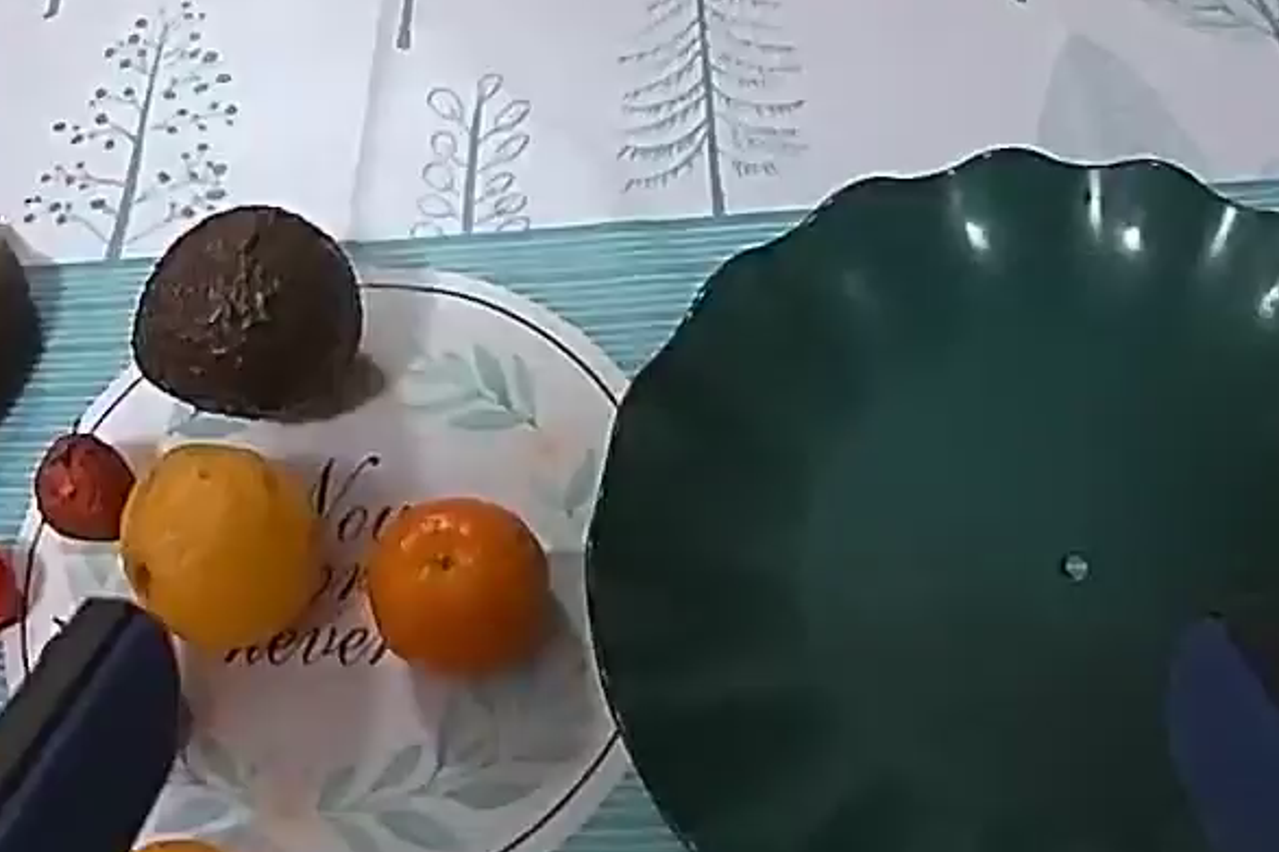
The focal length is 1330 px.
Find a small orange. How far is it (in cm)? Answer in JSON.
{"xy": [456, 574], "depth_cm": 31.1}
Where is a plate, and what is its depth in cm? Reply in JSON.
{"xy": [371, 792], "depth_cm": 31.2}
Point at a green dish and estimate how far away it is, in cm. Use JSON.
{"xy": [1014, 417], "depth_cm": 35.4}
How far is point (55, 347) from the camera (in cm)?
40.6
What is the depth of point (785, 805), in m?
0.288
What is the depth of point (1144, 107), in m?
0.423
